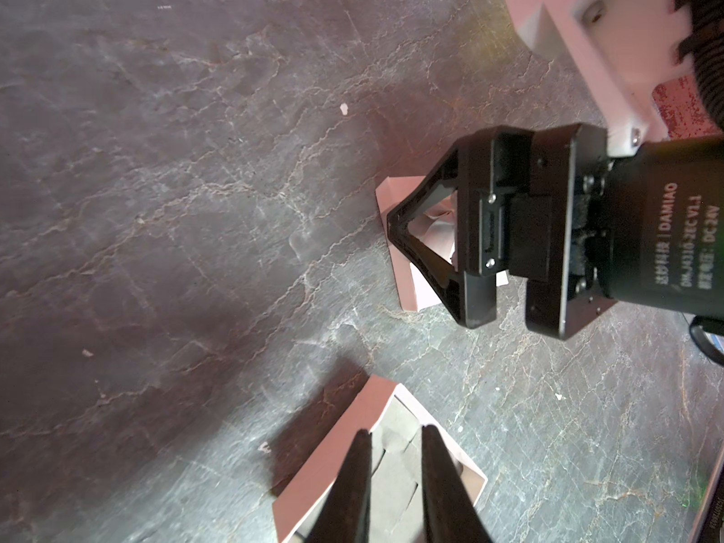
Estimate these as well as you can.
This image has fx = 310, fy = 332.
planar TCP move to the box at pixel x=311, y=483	Left 1.4in, then down 1.8in
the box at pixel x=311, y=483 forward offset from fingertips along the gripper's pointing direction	0.6in
